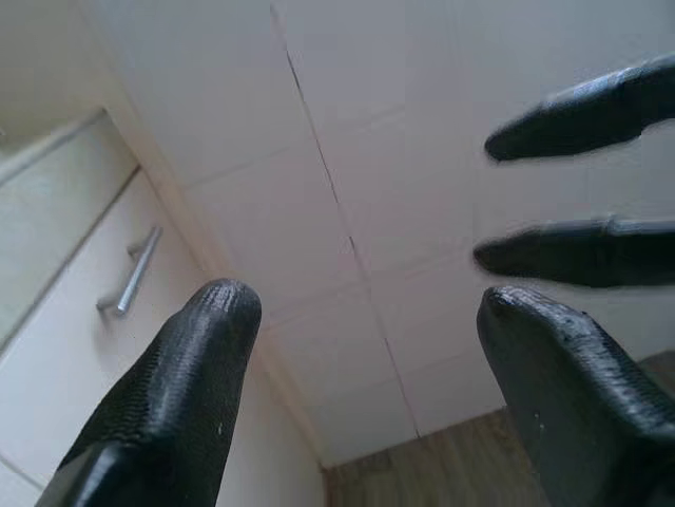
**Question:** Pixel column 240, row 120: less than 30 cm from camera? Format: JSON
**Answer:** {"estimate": false}

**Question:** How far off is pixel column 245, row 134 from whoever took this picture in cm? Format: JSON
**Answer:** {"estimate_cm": 57.1}

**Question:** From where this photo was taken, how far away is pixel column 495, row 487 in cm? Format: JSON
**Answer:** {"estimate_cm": 84.9}

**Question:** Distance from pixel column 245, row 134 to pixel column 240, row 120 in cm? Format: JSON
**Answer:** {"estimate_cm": 1.9}

